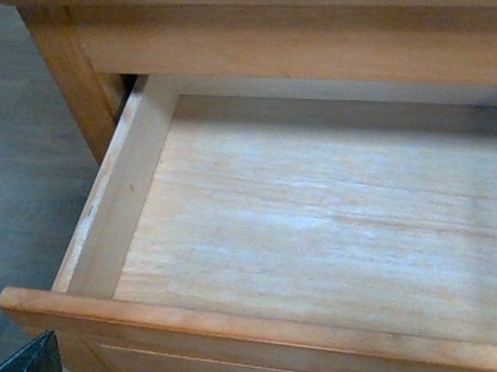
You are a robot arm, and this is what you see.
Which way should the end effector shift to line up with the drawer at pixel [291, 240], left or right? right
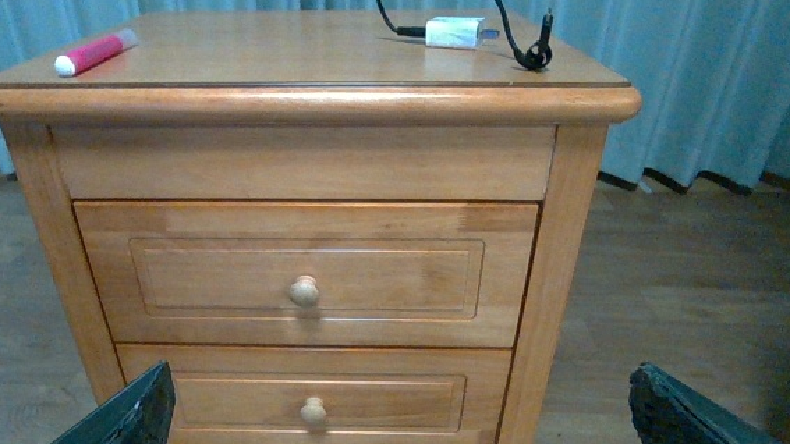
Which way should the end effector shift to line up with the drawer at pixel [244, 273], left or right? left
